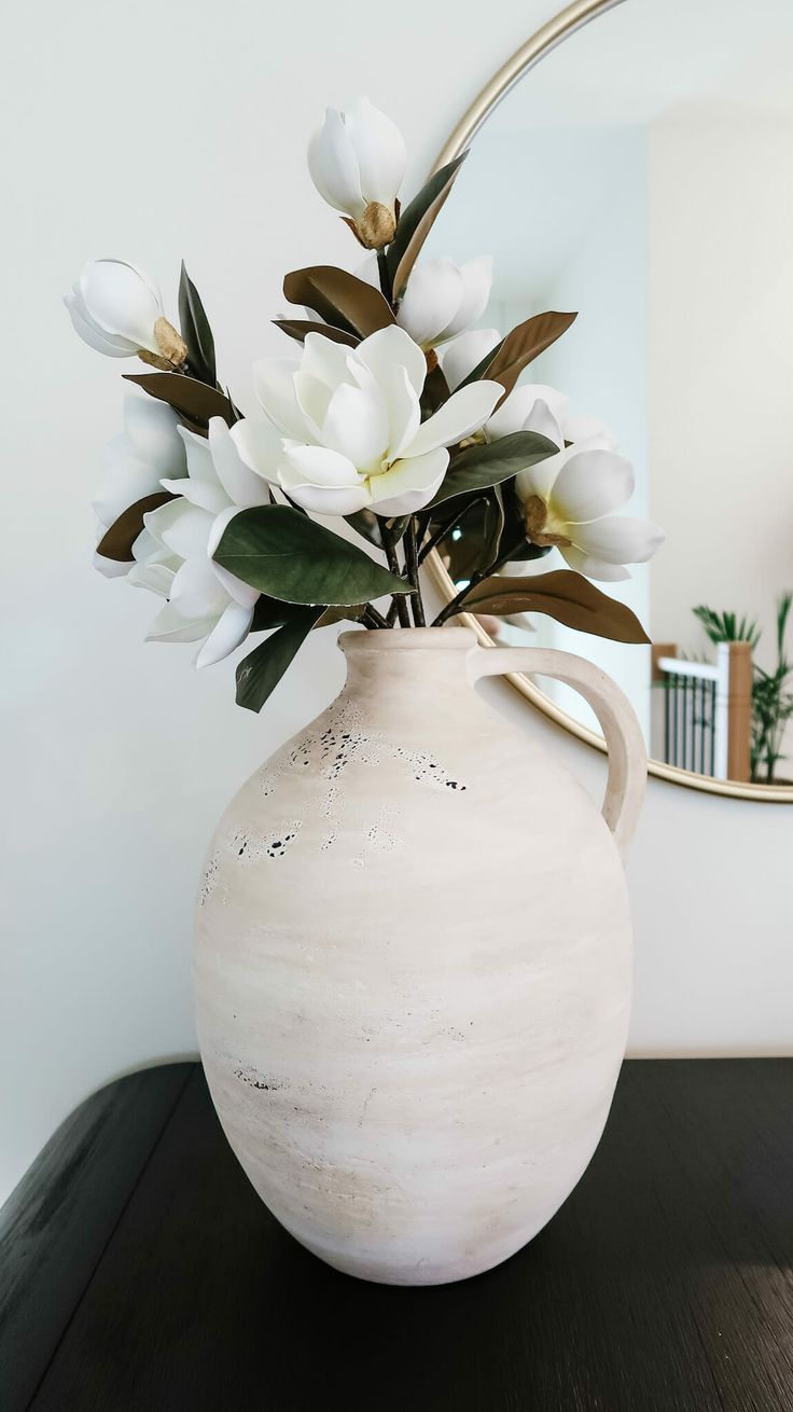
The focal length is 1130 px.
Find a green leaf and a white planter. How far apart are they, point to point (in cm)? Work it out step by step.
Green leaf: at (301, 559), depth ≈ 56.5 cm
White planter: at (420, 961), depth ≈ 55.9 cm
Difference in the image plane ≈ 20.9 cm
Depth difference = 56.5 - 55.9 = 0.6 cm
Straight-line distance = sqrt(difference in the image plane^2 + depth difference^2) = sqrt(20.9^2 + 0.6^2) = 20.9 cm
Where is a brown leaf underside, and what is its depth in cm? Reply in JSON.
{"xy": [557, 604], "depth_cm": 69.0}
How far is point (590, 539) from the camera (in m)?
0.646
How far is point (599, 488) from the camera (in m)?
0.618
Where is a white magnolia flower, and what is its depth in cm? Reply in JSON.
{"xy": [356, 427], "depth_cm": 54.0}
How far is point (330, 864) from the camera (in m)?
0.576
